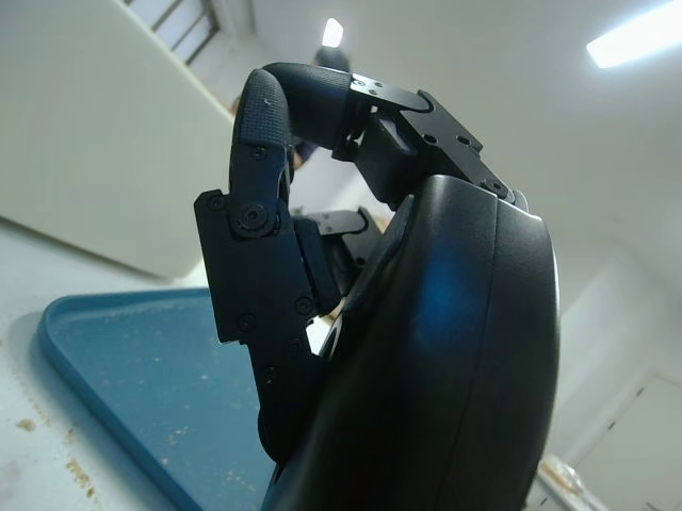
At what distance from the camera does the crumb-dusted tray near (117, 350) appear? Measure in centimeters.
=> 18.7 cm
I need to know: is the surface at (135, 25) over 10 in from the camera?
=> nope
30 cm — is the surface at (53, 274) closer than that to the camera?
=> yep
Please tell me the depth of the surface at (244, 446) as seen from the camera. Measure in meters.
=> 0.198 m
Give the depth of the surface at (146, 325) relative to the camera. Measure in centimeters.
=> 22.4 cm
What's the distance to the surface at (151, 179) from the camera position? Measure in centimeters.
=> 23.9 cm
